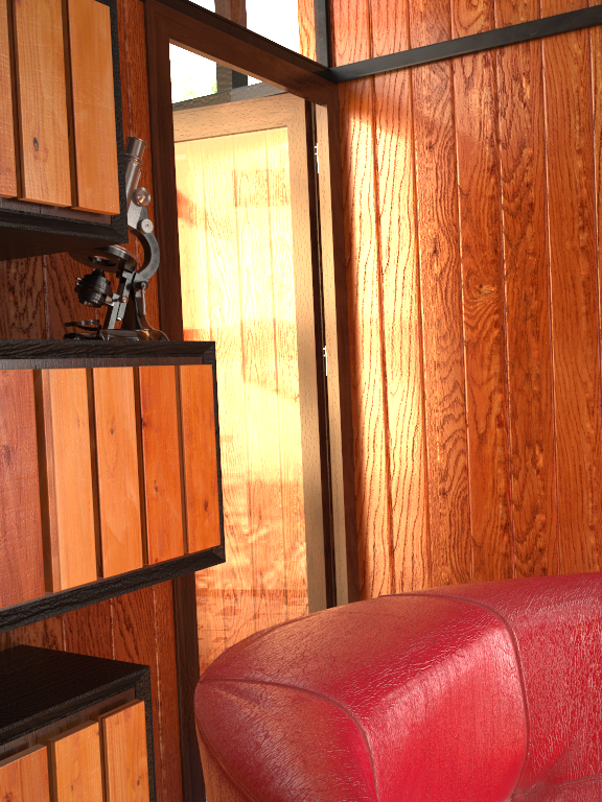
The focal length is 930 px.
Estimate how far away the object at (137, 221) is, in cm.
155.3
